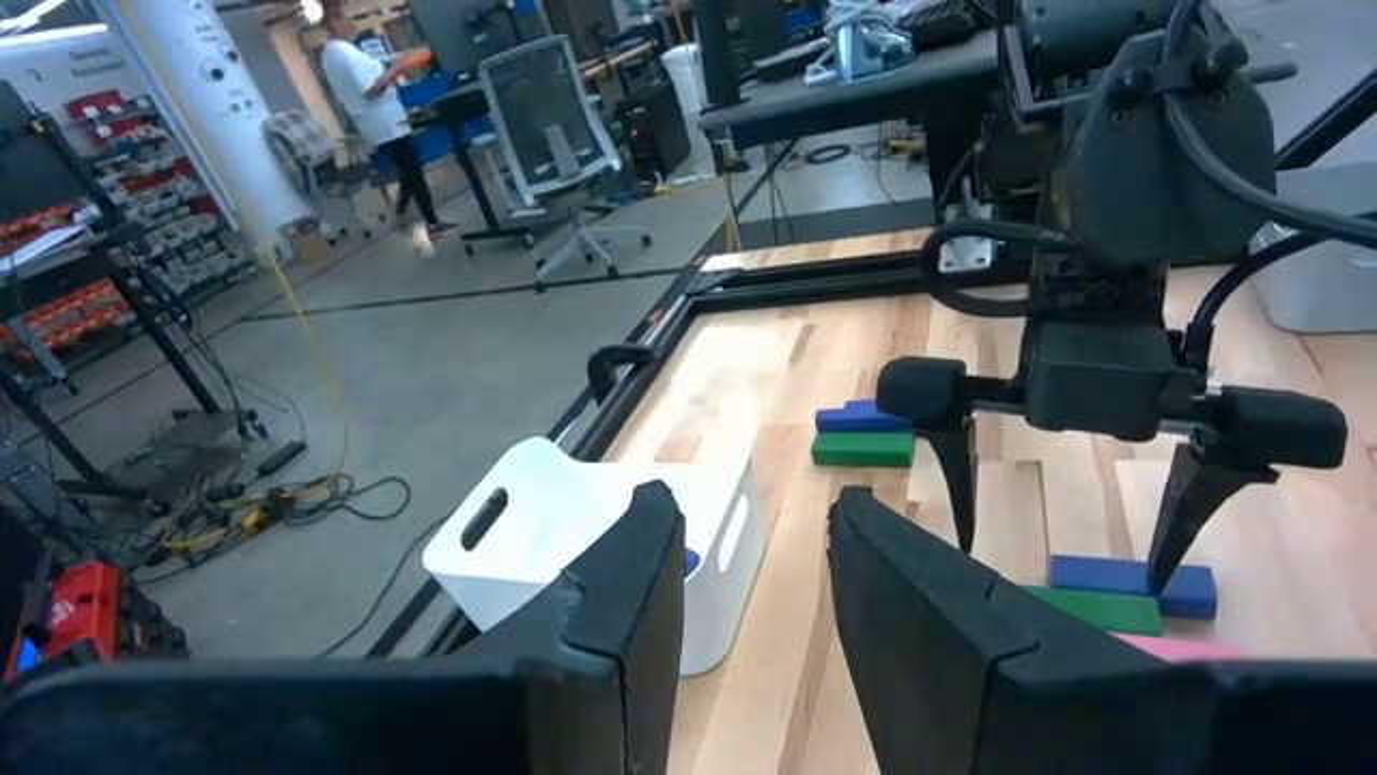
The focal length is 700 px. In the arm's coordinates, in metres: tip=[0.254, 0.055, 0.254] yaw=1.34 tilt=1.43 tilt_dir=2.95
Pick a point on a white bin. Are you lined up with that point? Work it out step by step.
White bin: at (566, 494)
Going straight down, the gripper lands: below the picture
Gap right in the picture ≈ -0.172 m
Gap up in the picture ≈ 0.348 m
Picture right, in the arm's axes = (cos(yaw), sin(yaw)) = (cos(1.34), sin(1.34)) = (0.229, 0.973)
Picture up, in the arm's axes = (-sin(yaw), cos(yaw)) = (-0.973, 0.229)
Move = gap right · picture right + gap up · picture up = -0.172 · (0.229, 0.973) + 0.348 · (-0.973, 0.229) = (-0.378, -0.088) m
New position = tip + move = (0.254, 0.055) + (-0.378, -0.088) = (-0.124, -0.033) m
Distance to move = √((-0.378)² + (-0.088)²) = 0.388 m
Lined up (within 0.02 m)? 0.388 ≥ 0.02, so no
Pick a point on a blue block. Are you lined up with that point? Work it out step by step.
Blue block: at (1091, 573)
Going straight down, the gripper lands: below the picture
Gap right in the picture ≈ 0.150 m
Gap up in the picture ≈ 0.198 m
Picture right, in the arm's axes = (cos(yaw), sin(yaw)) = (cos(1.34), sin(1.34)) = (0.229, 0.973)
Picture up, in the arm's axes = (-sin(yaw), cos(yaw)) = (-0.973, 0.229)
Move = gap right · picture right + gap up · picture up = 0.150 · (0.229, 0.973) + 0.198 · (-0.973, 0.229) = (-0.158, 0.191) m
New position = tip + move = (0.254, 0.055) + (-0.158, 0.191) = (0.096, 0.246) m
Distance to move = √((-0.158)² + 0.191²) = 0.248 m
Lined up (within 0.02 m)? 0.248 ≥ 0.02, so no
